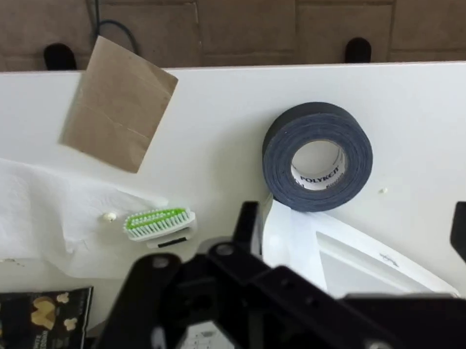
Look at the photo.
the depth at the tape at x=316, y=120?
Estimated at 18.3 in.
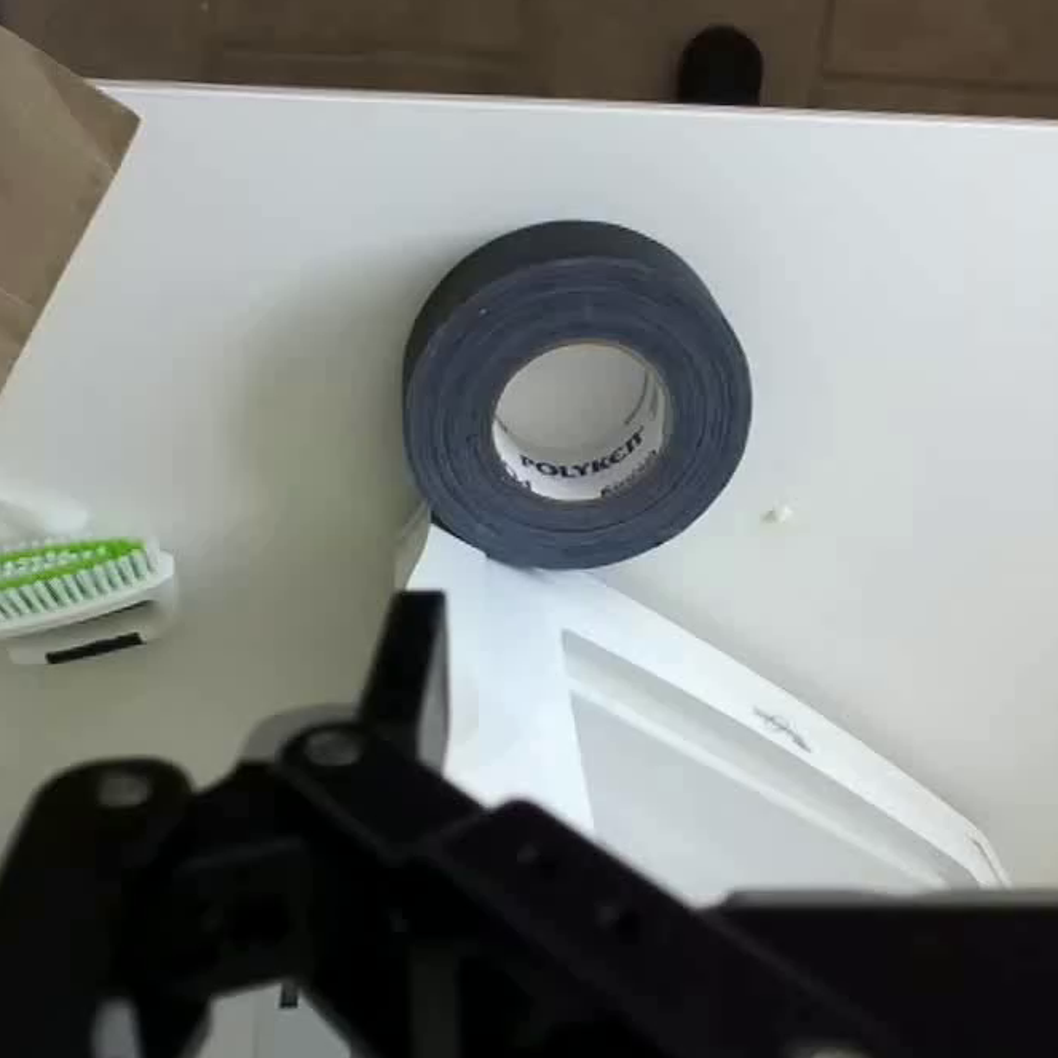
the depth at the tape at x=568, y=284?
Estimated at 18.8 in.
